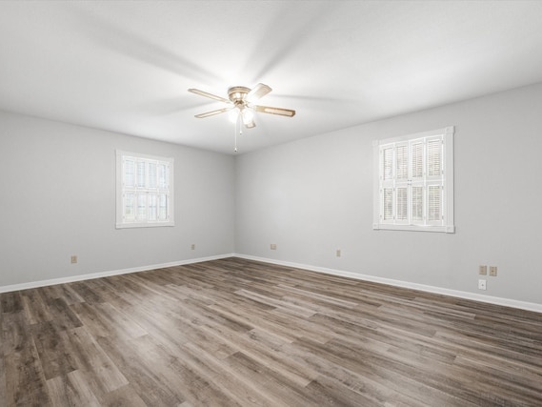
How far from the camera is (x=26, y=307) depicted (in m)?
3.40

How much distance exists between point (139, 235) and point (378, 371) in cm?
490

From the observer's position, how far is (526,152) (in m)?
3.16

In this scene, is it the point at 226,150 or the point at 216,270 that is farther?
the point at 226,150

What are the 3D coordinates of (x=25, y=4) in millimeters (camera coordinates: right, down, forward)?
(-1749, -1421, 2007)

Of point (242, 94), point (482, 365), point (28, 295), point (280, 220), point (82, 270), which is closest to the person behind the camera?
point (482, 365)

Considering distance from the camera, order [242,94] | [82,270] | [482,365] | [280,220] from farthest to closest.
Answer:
1. [280,220]
2. [82,270]
3. [242,94]
4. [482,365]

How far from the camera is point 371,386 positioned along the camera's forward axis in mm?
1824

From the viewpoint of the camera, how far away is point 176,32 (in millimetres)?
2279

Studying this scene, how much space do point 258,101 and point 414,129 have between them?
2360mm

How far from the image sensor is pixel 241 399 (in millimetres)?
1717

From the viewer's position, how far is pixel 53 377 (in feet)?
6.49

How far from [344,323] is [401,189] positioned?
2364 mm

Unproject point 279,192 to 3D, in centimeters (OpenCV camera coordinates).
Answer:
(20, -26, 608)

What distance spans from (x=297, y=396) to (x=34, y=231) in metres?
4.67

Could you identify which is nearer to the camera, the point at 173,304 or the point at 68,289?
the point at 173,304

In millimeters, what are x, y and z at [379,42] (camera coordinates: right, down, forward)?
(948, -1401, 2361)

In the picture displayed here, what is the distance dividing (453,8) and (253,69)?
1.73 metres

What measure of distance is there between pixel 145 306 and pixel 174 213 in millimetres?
2861

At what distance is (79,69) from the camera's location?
9.43ft

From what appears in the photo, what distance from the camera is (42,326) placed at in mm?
2847

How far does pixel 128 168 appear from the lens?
5.42m

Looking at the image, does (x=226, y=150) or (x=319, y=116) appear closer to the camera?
(x=319, y=116)
